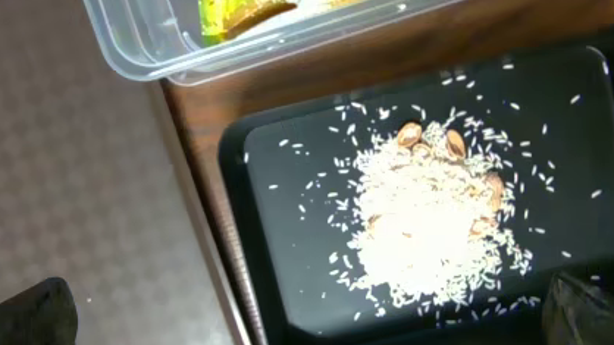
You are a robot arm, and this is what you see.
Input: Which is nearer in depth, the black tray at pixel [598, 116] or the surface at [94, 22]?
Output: The surface at [94, 22].
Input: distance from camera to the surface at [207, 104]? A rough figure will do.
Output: 32cm.
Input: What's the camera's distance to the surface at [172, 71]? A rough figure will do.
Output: 22cm.
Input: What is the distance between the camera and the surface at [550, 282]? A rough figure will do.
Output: 34cm.
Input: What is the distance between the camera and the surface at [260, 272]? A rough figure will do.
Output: 33cm.
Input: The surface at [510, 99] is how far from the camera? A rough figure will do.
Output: 32cm.
